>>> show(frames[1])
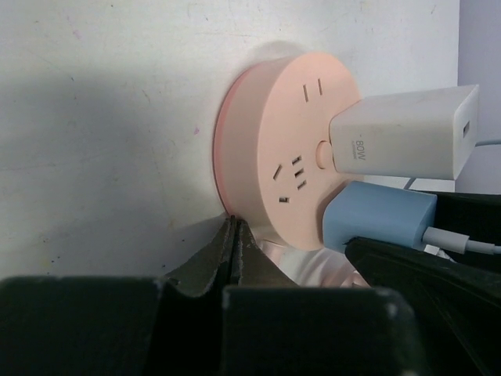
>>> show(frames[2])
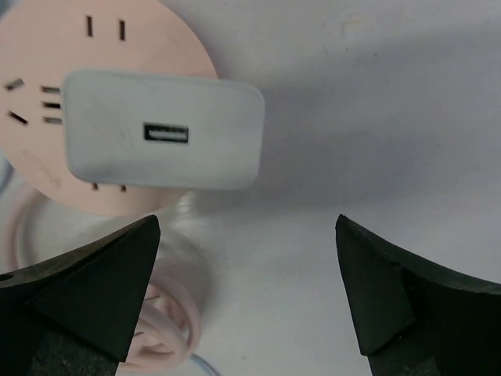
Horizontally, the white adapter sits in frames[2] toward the left.
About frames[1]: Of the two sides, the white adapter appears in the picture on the right.
